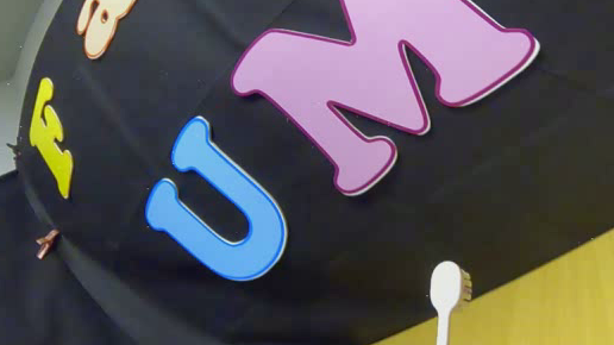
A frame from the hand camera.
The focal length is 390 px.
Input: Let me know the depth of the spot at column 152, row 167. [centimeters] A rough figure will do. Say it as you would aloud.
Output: Seventy-seven centimetres
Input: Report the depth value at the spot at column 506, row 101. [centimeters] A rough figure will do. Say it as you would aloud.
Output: Forty-six centimetres
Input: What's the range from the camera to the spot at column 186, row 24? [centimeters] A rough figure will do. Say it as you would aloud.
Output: Sixty-one centimetres
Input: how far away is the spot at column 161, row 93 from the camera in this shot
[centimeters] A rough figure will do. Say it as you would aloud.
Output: Sixty-nine centimetres
